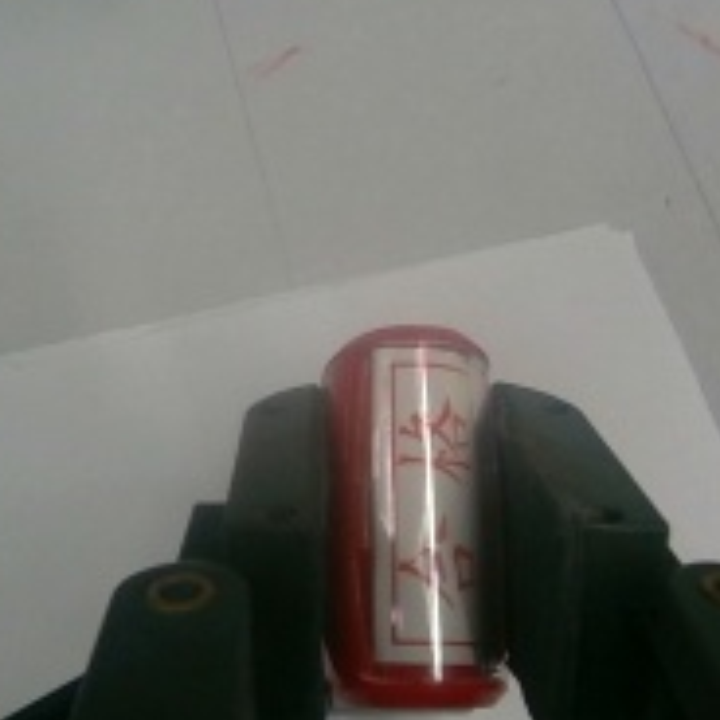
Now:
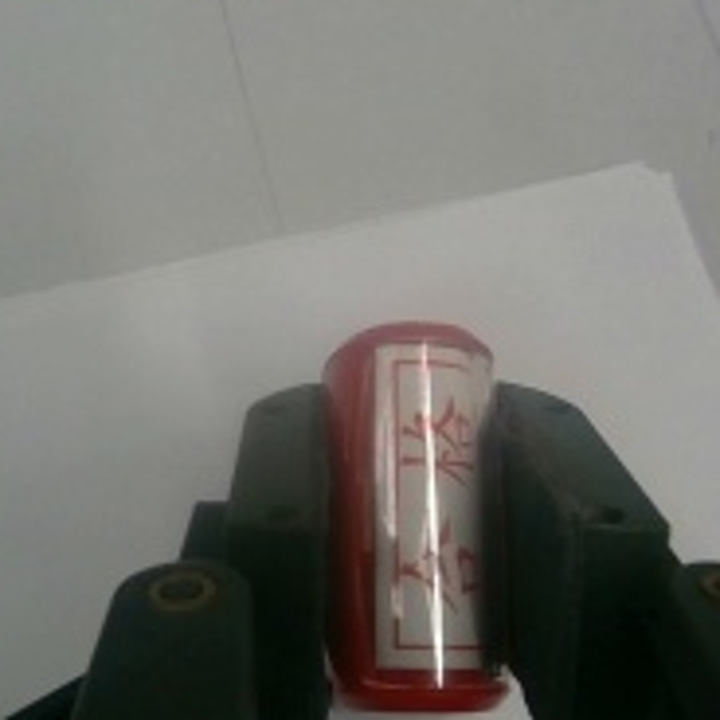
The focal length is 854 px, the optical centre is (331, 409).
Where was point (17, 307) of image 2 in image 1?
[64, 352]
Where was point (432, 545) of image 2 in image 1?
[429, 543]
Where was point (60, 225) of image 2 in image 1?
[100, 281]
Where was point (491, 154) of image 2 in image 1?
[474, 218]
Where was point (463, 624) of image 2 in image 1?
[460, 620]
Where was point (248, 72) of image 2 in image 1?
[262, 149]
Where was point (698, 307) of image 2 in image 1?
[657, 348]
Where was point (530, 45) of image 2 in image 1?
[510, 120]
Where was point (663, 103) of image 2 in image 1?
[629, 171]
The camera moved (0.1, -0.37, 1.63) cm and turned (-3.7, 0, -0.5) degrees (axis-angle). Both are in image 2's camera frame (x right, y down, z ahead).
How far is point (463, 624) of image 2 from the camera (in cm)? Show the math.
Match in image 1: (460, 620)
Lens distortion: small
Without the rotation = (460, 620) rotated by (3.7, 0, 0.5) degrees = (457, 563)
Shift in y = 563 - 624 = -61 px
Pixels from centre = 563 - 409 = 154 px
Depth = (focal length · move down - pixels from centre · move ahead) / shift = (854 · (-0.37) - 154 · 1.63) / (-61) = (-315.98 - 251.02) / (-61) = -567 / (-61) = 9.3 cm
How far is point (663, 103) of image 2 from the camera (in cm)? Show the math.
Match in image 1: (629, 171)
Lens distortion: small
Without the rotation = (629, 171) rotated by (3.7, 0, 0.5) degrees = (637, 113)
Shift in x = 637 - 663 = -26 px
Pixels from centre = 637 - 331 = 306 px
Depth = (focal length · move right - pixels from centre · move ahead) / shift = (854 · 0.1 - 306 · 1.63) / (-26) = (85.4 - 498.78) / (-26) = -413.38 / (-26) = 15.9 cm
